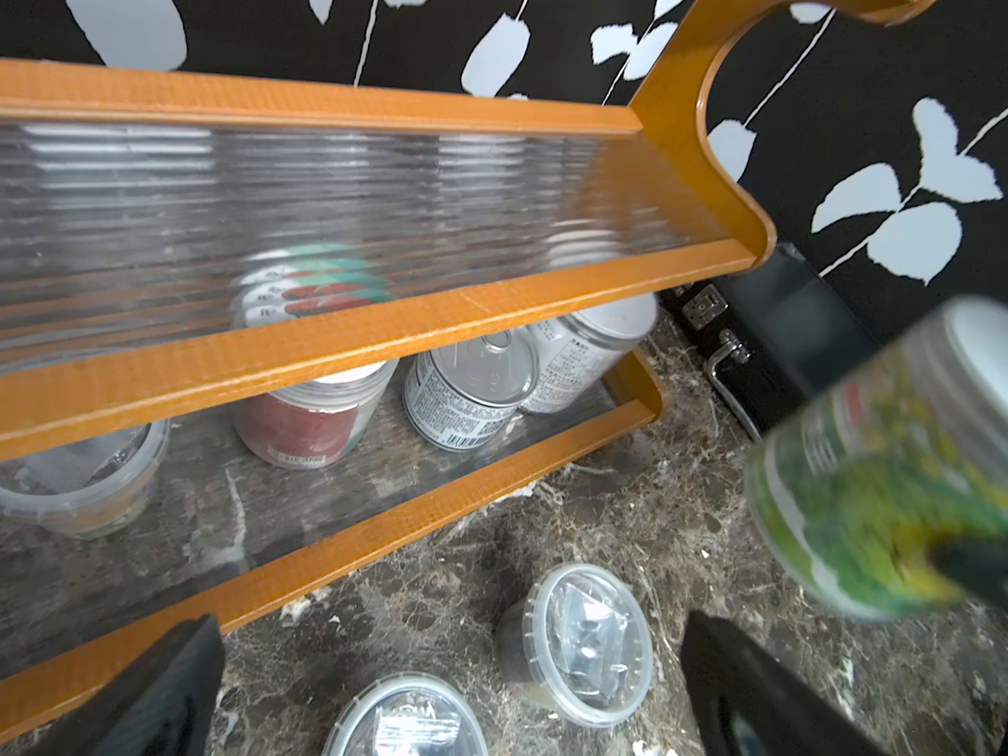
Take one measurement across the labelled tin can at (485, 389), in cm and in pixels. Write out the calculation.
True size ≈ 8.7 cm
Endpoints: (407, 411), (537, 376)
Apparent size = √((537 − 407)² + (411 − 376)²) = 135 px
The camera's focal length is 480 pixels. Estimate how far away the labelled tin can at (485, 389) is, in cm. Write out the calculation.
Depth = focal length × true size ÷ apparent size = 480 × 8.7 ÷ 135 = 30.9 cm
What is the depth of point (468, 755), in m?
0.200
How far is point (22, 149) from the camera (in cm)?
16.4
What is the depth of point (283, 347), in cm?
15.5
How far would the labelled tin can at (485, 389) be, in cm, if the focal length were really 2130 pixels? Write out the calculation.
Depth = focal length × true size ÷ apparent size = 2130 × 8.7 ÷ 135 = 137.3 cm
